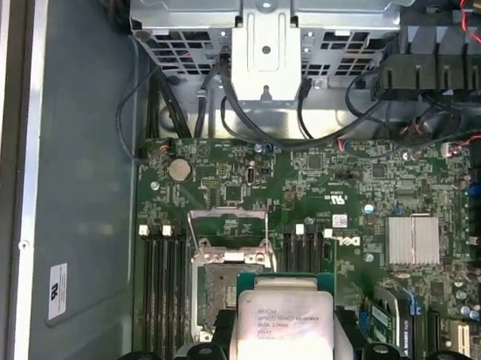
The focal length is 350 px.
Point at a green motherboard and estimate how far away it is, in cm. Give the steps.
Position in the image: (358, 219)
Edge pixels: (135, 249), (469, 247)
Size in pixels = √((469 − 135)² + (249 − 247)²) = 334 px
Real size ≈ 30.0 cm
Depth = focal length × real size ÷ size in pixels = 350 × 30.0 ÷ 334 = 31.4 cm
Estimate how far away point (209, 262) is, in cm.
30.6
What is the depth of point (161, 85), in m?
0.329
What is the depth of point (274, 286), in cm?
16.0
